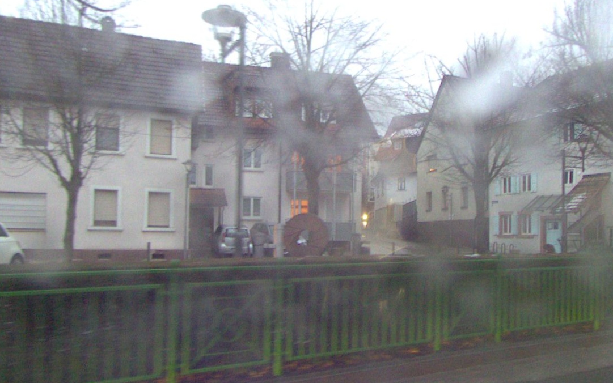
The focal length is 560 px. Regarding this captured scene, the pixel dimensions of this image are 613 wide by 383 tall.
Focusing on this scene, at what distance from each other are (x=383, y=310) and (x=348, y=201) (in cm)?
2774

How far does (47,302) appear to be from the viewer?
4.07 metres

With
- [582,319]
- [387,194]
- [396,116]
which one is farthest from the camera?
[387,194]

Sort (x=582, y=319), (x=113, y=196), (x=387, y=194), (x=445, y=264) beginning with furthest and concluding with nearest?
(x=387, y=194) > (x=113, y=196) > (x=582, y=319) > (x=445, y=264)

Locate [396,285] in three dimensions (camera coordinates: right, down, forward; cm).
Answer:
(96, 96, 591)

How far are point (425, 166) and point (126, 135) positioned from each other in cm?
2771

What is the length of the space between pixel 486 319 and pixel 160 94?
1941cm

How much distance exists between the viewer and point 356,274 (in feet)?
18.4

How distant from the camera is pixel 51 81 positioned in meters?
15.0

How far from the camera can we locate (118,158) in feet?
73.7

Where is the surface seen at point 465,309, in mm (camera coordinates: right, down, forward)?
(1848, 1325, 6457)

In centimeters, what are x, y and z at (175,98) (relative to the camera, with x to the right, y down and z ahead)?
(-547, -370, 2341)

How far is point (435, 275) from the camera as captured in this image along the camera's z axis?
613cm

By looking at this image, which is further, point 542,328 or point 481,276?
point 542,328

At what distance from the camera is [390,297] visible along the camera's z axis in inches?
231

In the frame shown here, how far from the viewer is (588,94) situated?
491 inches

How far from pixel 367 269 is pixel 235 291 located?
1507 millimetres

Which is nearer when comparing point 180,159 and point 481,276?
point 481,276

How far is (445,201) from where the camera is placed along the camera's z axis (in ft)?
136

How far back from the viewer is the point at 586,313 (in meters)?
7.64

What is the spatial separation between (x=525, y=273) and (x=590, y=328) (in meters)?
1.29

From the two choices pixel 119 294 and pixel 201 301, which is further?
pixel 201 301

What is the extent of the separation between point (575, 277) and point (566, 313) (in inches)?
19.8
